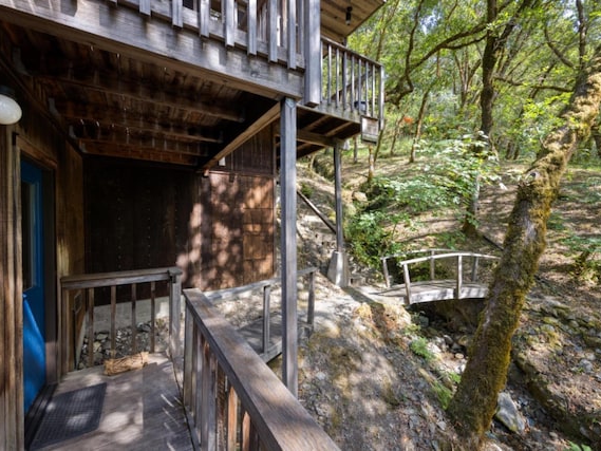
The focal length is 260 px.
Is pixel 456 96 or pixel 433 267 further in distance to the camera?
pixel 456 96

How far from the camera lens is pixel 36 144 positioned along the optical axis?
6.69 ft

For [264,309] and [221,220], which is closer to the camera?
[264,309]

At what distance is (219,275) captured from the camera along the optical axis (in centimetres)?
500

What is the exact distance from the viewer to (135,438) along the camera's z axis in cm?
173

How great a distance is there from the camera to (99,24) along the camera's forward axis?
4.38ft

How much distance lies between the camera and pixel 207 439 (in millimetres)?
1442

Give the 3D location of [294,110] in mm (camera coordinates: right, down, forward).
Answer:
(-50, -944, 2147)

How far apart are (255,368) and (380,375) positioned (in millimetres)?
3591

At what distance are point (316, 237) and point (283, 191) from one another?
534 cm

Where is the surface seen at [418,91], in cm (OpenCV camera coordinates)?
(484, -548, 1066)

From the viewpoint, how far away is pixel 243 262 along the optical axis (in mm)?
5254

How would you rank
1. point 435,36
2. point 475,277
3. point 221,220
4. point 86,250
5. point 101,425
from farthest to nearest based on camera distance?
point 435,36 > point 475,277 > point 221,220 > point 86,250 > point 101,425

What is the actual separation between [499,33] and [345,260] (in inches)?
266

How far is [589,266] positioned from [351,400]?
6.55 metres

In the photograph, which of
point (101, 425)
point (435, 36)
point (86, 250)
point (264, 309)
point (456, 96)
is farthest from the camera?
point (456, 96)

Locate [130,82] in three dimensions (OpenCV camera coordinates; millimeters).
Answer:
(-1304, -1095, 2019)

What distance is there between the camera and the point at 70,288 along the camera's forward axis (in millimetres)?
2452

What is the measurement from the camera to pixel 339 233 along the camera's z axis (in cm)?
584

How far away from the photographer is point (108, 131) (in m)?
3.20

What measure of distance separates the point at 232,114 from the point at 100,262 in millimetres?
3289

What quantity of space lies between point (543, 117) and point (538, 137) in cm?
64

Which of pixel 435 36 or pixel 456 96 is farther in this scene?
pixel 456 96
